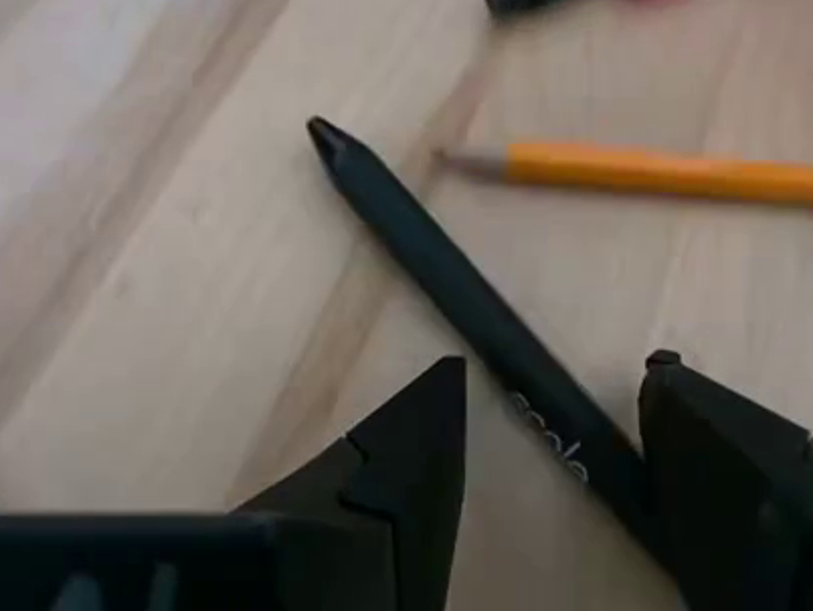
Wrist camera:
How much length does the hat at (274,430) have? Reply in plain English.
I don't see the hat anywhere in the frame.

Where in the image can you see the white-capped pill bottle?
I'd need a view that shows the white-capped pill bottle, and this one doesn't.

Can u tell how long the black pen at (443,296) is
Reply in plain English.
That's around 0.090 m.

